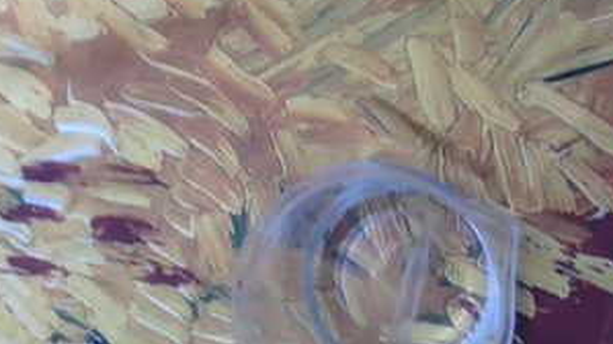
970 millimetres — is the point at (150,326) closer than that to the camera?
yes
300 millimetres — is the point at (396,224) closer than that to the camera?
no
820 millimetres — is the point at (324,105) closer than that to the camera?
yes
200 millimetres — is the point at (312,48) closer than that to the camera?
no
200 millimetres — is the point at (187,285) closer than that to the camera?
no
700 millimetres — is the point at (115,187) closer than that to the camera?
yes
